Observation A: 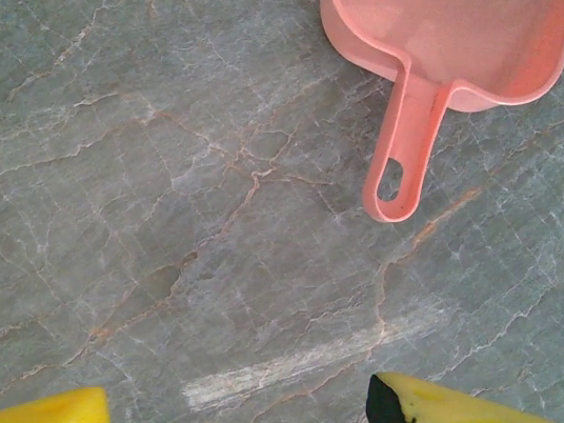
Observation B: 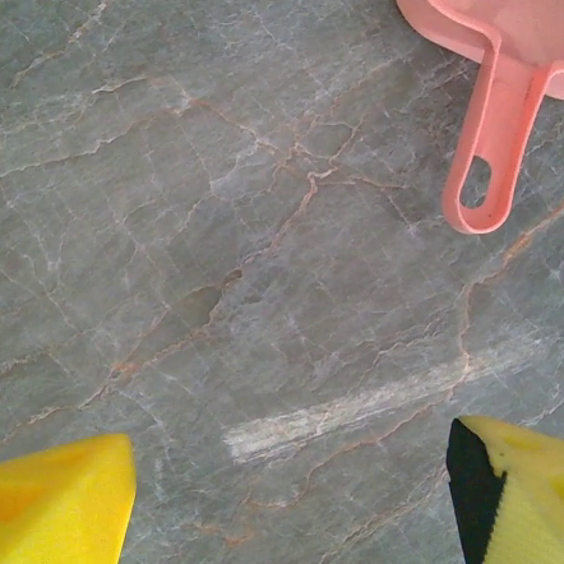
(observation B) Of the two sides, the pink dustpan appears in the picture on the right.
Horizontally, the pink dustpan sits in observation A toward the right.
